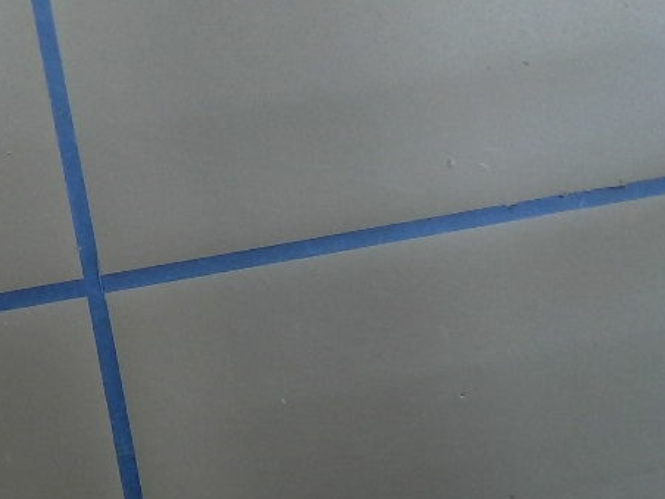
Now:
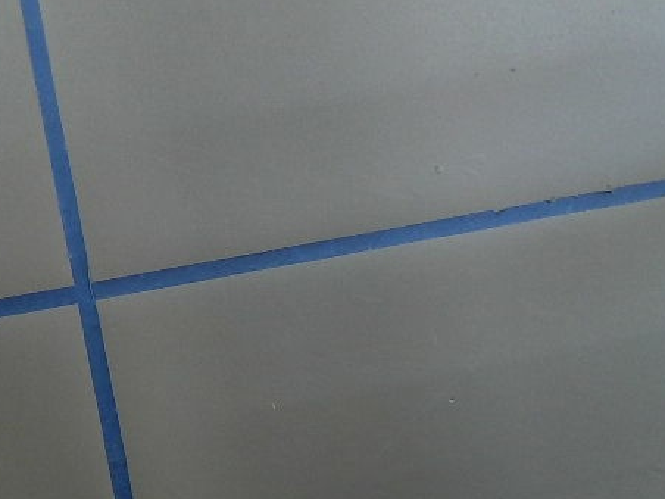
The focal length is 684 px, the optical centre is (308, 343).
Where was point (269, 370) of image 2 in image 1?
[279, 364]
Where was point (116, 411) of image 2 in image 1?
[125, 405]
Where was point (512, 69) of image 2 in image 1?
[525, 63]
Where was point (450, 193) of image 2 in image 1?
[462, 187]
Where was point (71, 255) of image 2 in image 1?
[80, 248]
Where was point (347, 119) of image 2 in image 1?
[359, 113]
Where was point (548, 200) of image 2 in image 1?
[560, 195]
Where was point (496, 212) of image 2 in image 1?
[508, 207]
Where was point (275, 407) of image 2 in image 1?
[285, 401]
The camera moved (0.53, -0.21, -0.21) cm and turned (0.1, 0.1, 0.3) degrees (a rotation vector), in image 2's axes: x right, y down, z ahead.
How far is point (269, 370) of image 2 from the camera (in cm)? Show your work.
Match in image 1: (279, 364)
Lens distortion: small
Corrected for the turn = (279, 364) rotated by (-0.1, -0.1, -0.3) degrees = (278, 365)
Disparity in x = 278 - 269 = 9 px, too small to triangulate
Estimated depth: about 38.1 cm
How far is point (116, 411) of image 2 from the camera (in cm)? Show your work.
Match in image 1: (125, 405)
Lens distortion: small
Corrected for the turn = (125, 405) rotated by (-0.1, -0.1, -0.3) degrees = (124, 407)
Disparity in x = 124 - 116 = 8 px, too small to triangulate
Estimated depth: about 37.7 cm
